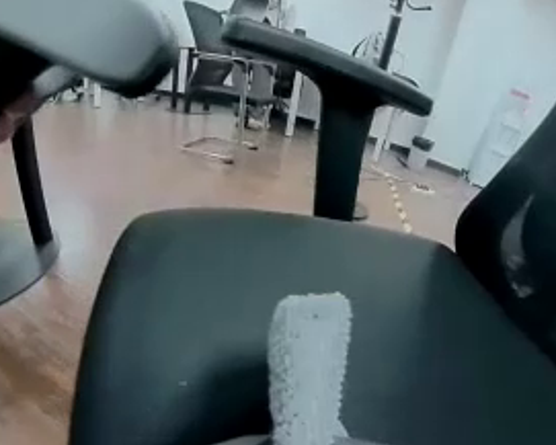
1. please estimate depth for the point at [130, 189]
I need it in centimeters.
~150.1 cm
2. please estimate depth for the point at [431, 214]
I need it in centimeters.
~190.4 cm
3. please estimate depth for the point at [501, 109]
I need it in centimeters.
~275.5 cm
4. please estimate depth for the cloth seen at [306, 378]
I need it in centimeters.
~8.1 cm
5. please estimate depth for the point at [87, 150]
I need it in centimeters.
~198.2 cm
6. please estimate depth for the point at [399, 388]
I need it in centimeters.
~17.0 cm
